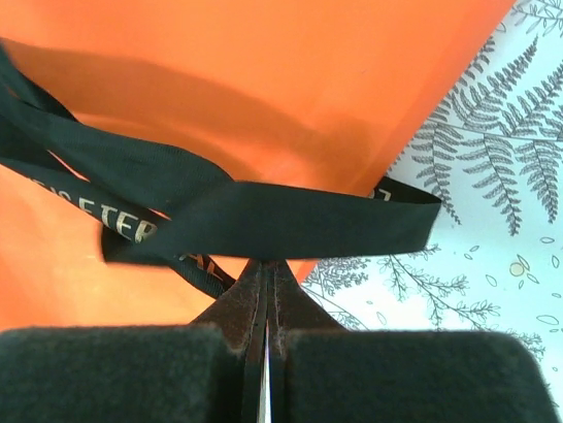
How far off is pixel (537,214) from the black ribbon at (252,213)?
Roughly 16.6 cm
How far off is pixel (121,51) from pixel (151,17)?
Roughly 2.2 cm
How far off is pixel (8,216) from pixel (67,277)?
Roughly 4.5 cm
How far off is pixel (58,215) from pixel (524,77)?
Roughly 25.8 cm
Which of these two is further from the camera: the black ribbon at (252,213), pixel (67,277)?
Pixel (67,277)
What depth would a depth sensor at the camera report for pixel (121,51)?
Roughly 19.7 cm
Please verify whether the lens is less than 12 cm from pixel (8,216). Reply YES or NO.
NO
Could you estimate how far pixel (537,214) is from the camera?
Roughly 21.8 cm
